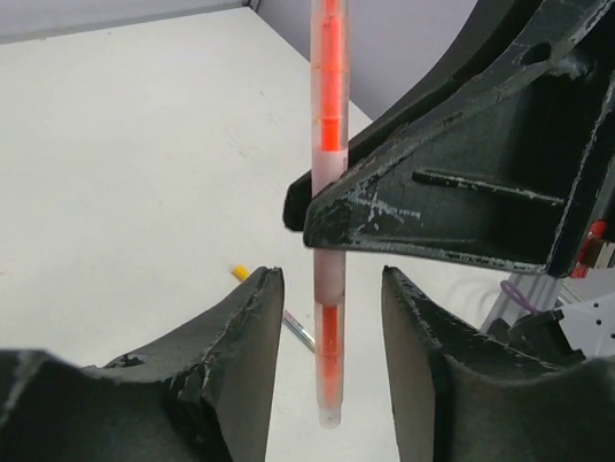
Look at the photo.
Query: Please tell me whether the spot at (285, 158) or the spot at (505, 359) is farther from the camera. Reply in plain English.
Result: Of the spot at (285, 158) and the spot at (505, 359), the more distant from the viewpoint is the spot at (285, 158).
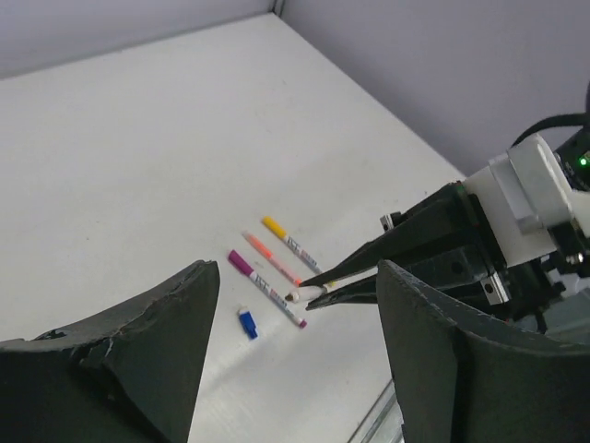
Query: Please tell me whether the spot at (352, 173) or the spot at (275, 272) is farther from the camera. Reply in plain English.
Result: Of the spot at (352, 173) and the spot at (275, 272), the more distant from the viewpoint is the spot at (352, 173).
